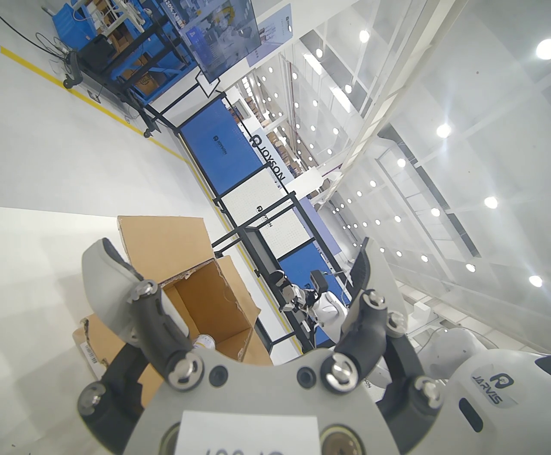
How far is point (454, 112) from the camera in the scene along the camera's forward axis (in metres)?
3.585

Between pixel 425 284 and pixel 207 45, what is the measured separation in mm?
7623

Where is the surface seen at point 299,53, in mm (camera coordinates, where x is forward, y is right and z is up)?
(4375, 804, 3925)

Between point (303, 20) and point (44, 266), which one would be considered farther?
point (303, 20)

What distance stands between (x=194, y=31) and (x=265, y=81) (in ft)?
13.937

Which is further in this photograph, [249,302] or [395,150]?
[395,150]

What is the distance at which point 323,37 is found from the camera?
387.2 cm

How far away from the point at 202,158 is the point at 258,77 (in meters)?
3.704

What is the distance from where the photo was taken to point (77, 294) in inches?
14.22

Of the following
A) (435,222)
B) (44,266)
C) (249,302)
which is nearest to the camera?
(44,266)

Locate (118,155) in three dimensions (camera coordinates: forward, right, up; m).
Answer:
(1.760, -1.274, 0.666)

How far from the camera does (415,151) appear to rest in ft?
15.054

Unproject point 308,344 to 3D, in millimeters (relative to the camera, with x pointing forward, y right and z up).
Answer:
(1043, 228, -582)

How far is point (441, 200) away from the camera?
458.4 centimetres

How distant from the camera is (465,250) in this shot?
15.045 ft

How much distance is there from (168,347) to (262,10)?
3.721 metres

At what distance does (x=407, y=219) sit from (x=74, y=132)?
6797mm

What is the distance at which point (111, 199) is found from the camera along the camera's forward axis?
4.626 feet

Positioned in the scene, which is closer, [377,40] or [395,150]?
[377,40]

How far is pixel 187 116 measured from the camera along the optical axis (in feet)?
11.633

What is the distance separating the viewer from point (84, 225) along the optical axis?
45.4 cm

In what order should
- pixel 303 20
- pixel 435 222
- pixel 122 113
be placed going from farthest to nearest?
pixel 435 222, pixel 303 20, pixel 122 113

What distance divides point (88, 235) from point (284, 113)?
21.340ft
